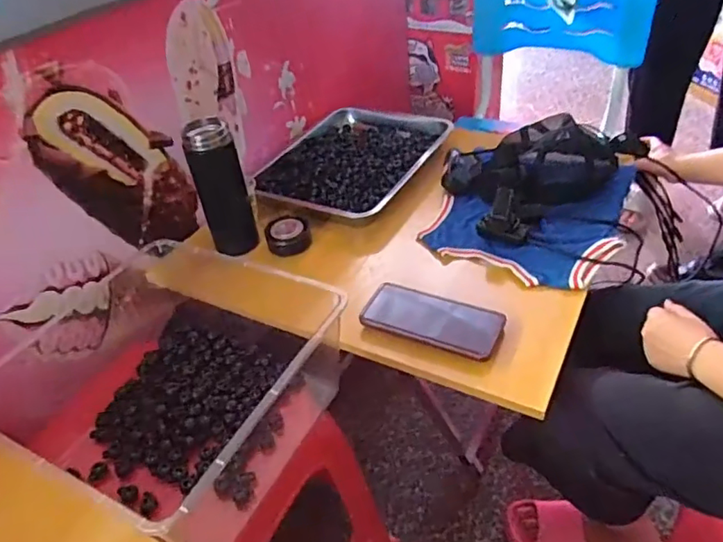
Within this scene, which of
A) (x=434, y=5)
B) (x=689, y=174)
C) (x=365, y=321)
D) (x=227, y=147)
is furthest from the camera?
(x=434, y=5)

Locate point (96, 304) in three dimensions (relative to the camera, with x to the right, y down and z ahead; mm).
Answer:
(-377, 48, 782)

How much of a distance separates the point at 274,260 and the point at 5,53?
0.414m

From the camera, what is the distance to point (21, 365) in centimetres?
68.5

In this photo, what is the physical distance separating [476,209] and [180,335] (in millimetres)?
483

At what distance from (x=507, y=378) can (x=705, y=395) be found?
0.223 m

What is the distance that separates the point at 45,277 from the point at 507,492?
34.53 inches

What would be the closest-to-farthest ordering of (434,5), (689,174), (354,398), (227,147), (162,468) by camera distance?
(162,468) → (227,147) → (689,174) → (354,398) → (434,5)

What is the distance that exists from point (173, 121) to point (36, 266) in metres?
0.283

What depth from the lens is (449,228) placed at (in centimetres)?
84.8

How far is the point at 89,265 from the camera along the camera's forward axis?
0.762 m

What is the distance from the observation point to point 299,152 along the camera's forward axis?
3.351 ft

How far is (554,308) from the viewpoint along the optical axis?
68.9 centimetres

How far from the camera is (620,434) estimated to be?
2.008 ft

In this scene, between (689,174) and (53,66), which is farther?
(689,174)

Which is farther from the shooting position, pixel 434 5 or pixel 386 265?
pixel 434 5

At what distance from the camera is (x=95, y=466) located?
2.042 feet

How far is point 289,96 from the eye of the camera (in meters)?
1.063

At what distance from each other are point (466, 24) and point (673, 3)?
1.674ft

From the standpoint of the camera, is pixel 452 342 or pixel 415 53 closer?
pixel 452 342

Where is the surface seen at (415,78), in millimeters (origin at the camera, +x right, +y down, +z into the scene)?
(148, -529, 1513)

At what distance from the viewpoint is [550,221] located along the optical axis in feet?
2.663

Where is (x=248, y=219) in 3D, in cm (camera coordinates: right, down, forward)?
(-17.2, -7.9, 83.7)
